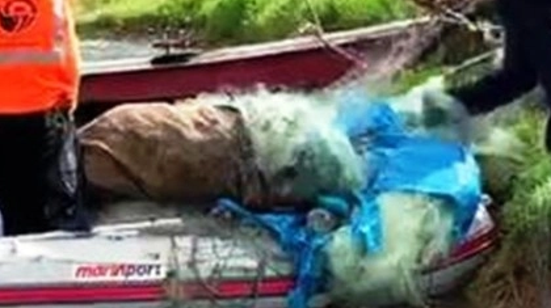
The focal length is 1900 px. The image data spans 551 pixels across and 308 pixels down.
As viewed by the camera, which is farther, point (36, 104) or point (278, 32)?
point (278, 32)

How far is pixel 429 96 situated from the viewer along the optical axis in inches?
431

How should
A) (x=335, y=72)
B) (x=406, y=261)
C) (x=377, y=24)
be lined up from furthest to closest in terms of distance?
(x=377, y=24), (x=335, y=72), (x=406, y=261)

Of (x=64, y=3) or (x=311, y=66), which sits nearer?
(x=64, y=3)

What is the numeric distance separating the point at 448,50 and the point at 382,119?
382 centimetres

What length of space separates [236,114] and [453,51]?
4.31 m

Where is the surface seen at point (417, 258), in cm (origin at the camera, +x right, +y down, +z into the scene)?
(72, 53, 965)

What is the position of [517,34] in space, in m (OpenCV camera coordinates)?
(1.31, -0.65, 10.26)

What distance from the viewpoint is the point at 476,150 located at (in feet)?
34.8

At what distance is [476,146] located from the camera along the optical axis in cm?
1064

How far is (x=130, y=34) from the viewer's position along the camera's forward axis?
31897mm

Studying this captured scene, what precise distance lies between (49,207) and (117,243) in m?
0.64

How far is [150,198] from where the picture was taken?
33.2 ft

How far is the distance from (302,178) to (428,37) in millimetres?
4553

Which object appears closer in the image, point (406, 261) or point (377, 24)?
point (406, 261)

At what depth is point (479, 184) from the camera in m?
10.1

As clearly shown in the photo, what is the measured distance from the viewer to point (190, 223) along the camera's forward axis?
9874mm

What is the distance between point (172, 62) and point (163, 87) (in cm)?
24

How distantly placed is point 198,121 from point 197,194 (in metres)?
0.39

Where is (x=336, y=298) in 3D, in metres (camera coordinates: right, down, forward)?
(0.31, 0.73, 9.68)

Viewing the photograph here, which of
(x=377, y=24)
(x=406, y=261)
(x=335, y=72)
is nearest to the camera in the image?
(x=406, y=261)

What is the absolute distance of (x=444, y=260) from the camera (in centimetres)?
975

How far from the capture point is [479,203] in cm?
994
